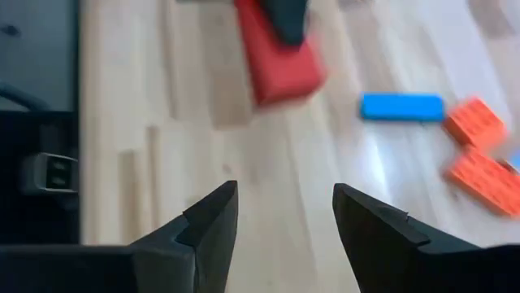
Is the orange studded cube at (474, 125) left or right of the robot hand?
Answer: Horizontally, the orange studded cube at (474, 125) is offset from the gripper to the right.
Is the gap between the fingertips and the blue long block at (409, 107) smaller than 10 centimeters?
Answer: No
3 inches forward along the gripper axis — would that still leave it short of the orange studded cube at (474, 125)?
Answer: Yes
